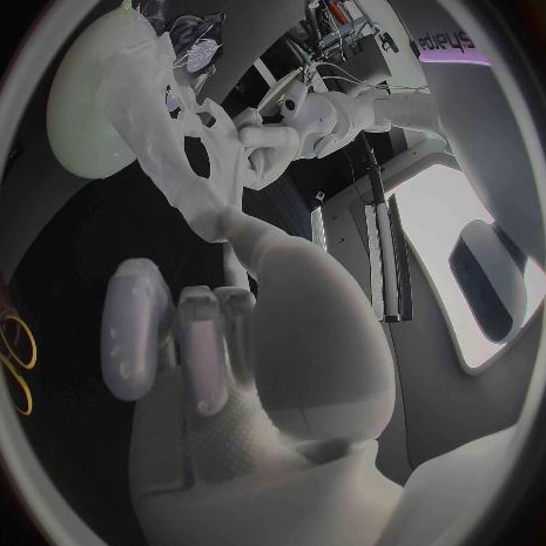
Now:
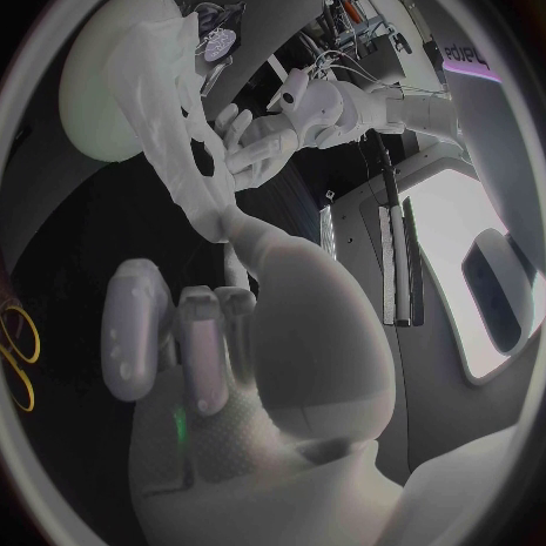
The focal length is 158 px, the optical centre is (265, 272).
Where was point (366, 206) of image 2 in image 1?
[356, 205]
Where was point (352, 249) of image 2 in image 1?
[344, 248]
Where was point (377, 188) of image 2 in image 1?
[365, 188]
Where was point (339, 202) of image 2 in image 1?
[330, 203]
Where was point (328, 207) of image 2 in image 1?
[318, 208]
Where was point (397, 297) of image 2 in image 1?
[385, 294]
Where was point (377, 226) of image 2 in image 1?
[364, 224]
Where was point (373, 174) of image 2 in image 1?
[362, 174]
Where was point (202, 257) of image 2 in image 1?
[193, 264]
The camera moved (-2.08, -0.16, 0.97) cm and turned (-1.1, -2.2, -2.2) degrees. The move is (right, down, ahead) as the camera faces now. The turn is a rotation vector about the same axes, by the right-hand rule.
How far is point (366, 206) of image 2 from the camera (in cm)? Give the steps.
Same point in image 1: (356, 205)
Lens distortion: too large to triangulate
Depth ≈ 193.9 cm
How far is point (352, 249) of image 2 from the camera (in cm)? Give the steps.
Same point in image 1: (344, 248)
Lens distortion: too large to triangulate
Depth ≈ 178.2 cm
